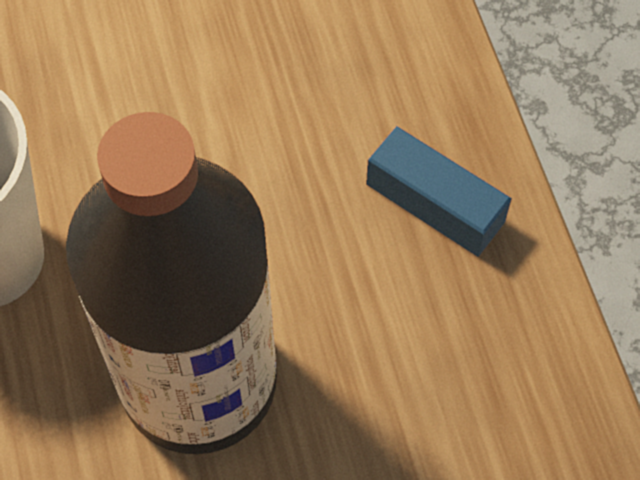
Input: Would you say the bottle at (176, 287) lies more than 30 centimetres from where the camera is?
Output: yes
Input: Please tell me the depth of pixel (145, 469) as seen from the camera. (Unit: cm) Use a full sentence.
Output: Pixel (145, 469) has a depth from the camera of 55.8 centimetres.
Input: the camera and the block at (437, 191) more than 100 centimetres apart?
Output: no
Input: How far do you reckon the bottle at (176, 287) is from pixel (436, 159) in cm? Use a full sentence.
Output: The vector from the bottle at (176, 287) to pixel (436, 159) has a length of 20.4 centimetres.
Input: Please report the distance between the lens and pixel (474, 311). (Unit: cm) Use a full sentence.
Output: The distance from the camera to pixel (474, 311) is 59.1 centimetres.
